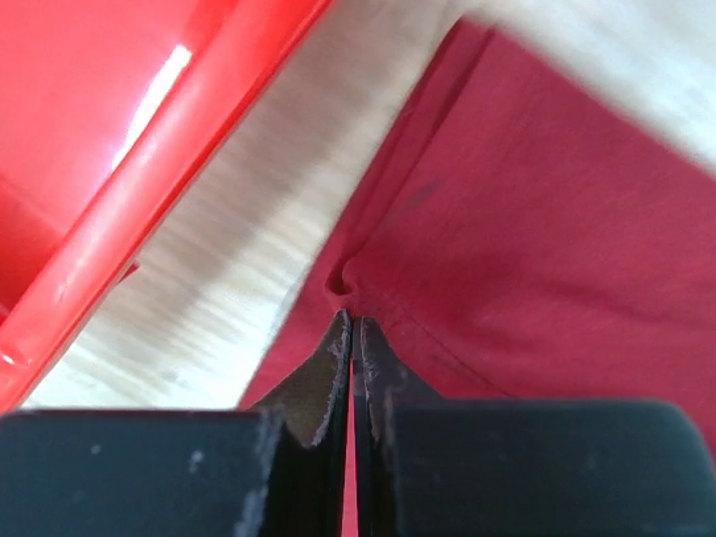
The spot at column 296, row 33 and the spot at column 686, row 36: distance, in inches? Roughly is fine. roughly 5 in
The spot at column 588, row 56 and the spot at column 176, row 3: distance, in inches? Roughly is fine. roughly 5 in
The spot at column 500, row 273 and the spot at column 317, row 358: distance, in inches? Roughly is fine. roughly 4 in
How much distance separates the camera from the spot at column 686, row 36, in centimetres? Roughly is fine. roughly 16 cm
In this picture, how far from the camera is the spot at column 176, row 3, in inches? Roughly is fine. roughly 7 in
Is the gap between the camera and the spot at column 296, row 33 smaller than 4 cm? no
